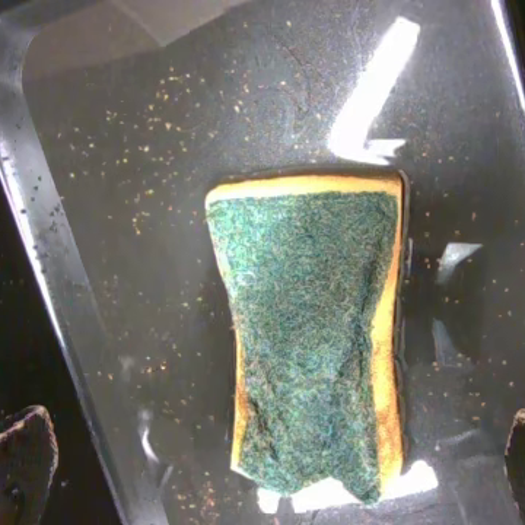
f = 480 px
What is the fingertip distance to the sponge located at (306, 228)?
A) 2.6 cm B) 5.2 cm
B
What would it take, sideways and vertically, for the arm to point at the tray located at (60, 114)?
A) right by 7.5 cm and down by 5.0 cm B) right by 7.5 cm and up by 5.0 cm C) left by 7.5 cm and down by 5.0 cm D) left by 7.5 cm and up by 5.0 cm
D
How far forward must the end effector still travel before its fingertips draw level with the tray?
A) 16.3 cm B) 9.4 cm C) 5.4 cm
B
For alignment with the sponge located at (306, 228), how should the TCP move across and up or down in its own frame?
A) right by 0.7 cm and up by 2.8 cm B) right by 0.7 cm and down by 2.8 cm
A
